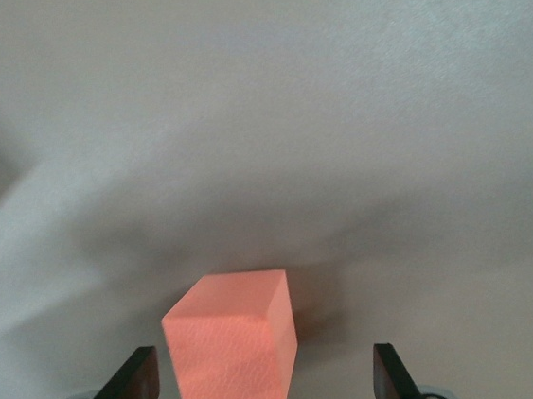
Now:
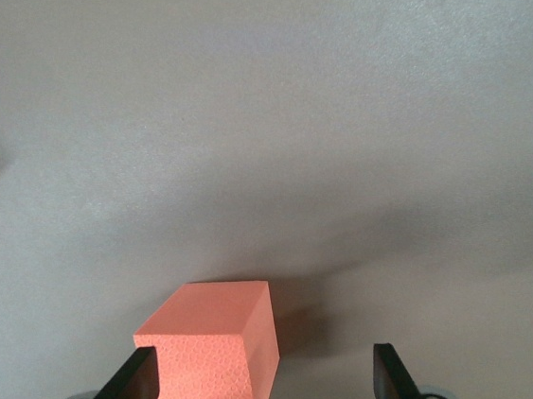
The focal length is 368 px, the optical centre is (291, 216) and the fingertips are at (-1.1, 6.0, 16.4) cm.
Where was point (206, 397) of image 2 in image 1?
[233, 378]
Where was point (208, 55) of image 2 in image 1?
[225, 55]
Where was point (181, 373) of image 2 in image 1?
[208, 355]
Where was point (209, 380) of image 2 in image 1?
[235, 361]
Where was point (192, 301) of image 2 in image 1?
[215, 289]
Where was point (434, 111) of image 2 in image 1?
[438, 101]
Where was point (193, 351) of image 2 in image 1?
[219, 334]
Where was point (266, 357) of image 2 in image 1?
[286, 340]
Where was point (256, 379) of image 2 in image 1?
[279, 359]
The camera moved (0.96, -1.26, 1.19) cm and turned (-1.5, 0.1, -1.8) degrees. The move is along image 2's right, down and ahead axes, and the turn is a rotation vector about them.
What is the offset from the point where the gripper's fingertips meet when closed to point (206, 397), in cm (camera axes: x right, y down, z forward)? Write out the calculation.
In image 1: (233, 378)
Lens distortion: small
Corrected for the turn = (233, 378) rotated by (1.5, -0.1, 1.8) degrees = (228, 365)
Shift in y = 365 - 397 = -32 px
Pixels from centre = 365 - 216 = 149 px
Depth = (focal length * move down - pixels from centre * move ahead) / shift = (368 * (-1.26) - 149 * 1.19) / (-32) = (-463.68 - 177.31) / (-32) = -640.99 / (-32) = 20.0 cm
Right of the camera ~ -4.6 cm
Down from the camera ~ 10.0 cm
From the fingertips = (right, down, depth) - fingertips = (-4.6, 10.0, 20.0) - (-1.1, 6.0, 16.4) = (-3.5, 4.0, 3.6) cm
Between the fingers? no
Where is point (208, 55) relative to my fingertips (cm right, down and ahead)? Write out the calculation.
In image 1: (225, 55)
Lens distortion: small
Corrected for the turn = (225, 55) rotated by (1.5, -0.1, 1.8) degrees = (229, 41)
Shift in x = 229 - 208 = 21 px
Pixels from centre = 229 - 291 = -62 px
Depth = (focal length * move right - pixels from centre * move ahead) / shift = (368 * 0.96 - (-62) * 1.19) / 21 = (353.28 - (-73.78)) / 21 = 427.06 / 21 = 20.3 cm
Right of the camera = (x - centre x) * depth / focal length = (208 - 291) * 20.3 / 368 = -4.6 cm
Down from the camera = (y - centre y) * depth / focal length = (55 - 216) * 20.3 / 368 = -8.9 cm
From the fingertips = (right, down, depth) - fingertips = (-4.6, -8.9, 20.3) - (-1.1, 6.0, 16.4) = (-3.5, -14.9, 3.9) cm
Between the fingers? no
